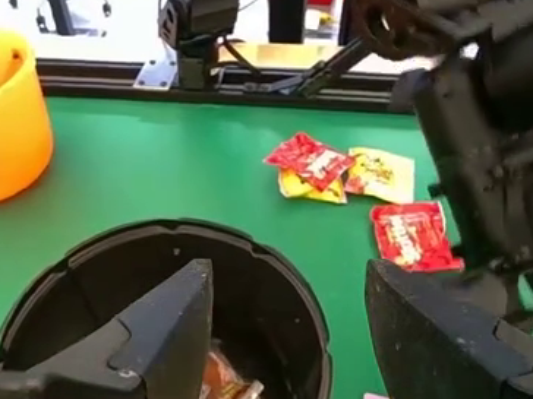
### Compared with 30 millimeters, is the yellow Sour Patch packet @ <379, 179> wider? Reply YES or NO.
YES

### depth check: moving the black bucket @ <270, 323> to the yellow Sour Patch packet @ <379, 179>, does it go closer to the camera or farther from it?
farther

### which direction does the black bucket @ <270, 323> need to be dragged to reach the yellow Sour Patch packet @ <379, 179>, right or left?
right

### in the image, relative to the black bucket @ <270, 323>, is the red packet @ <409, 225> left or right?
right

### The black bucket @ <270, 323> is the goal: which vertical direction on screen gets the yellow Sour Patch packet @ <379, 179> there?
down

